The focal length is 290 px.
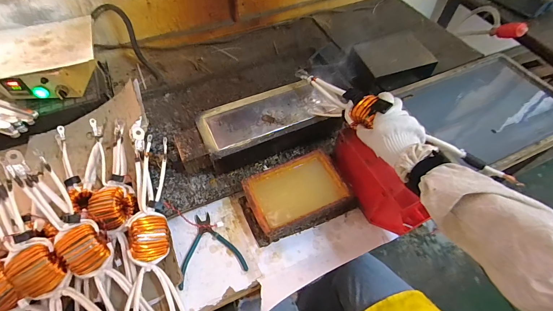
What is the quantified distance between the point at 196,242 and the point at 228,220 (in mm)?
78

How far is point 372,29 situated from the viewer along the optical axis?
1.119 m

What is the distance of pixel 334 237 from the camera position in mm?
605

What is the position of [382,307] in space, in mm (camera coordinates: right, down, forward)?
(215, 310, 581)

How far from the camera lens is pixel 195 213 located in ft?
2.049

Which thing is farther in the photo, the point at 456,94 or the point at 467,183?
the point at 456,94

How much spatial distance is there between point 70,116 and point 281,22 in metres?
0.774

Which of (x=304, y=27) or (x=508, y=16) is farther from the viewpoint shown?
(x=508, y=16)

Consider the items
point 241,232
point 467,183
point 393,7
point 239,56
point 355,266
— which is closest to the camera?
point 467,183

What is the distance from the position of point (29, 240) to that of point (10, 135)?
34.4cm

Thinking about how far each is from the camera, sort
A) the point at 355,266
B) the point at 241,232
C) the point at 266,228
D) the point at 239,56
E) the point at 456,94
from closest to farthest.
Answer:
the point at 266,228 < the point at 241,232 < the point at 355,266 < the point at 239,56 < the point at 456,94

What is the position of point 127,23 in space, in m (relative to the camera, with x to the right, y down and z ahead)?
(-0.434, -0.384, 0.829)

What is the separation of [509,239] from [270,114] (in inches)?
19.63

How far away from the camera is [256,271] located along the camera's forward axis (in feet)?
1.829

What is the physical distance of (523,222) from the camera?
0.984ft

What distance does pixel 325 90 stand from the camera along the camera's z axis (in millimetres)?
641

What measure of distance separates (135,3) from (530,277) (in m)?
1.060

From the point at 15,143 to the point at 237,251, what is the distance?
2.033 ft

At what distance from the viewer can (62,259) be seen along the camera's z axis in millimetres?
472

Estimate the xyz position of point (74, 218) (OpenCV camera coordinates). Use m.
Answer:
(-0.357, 0.112, 0.506)

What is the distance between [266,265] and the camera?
1.851 ft

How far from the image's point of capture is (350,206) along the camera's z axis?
63.2 centimetres

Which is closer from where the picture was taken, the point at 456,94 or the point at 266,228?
the point at 266,228
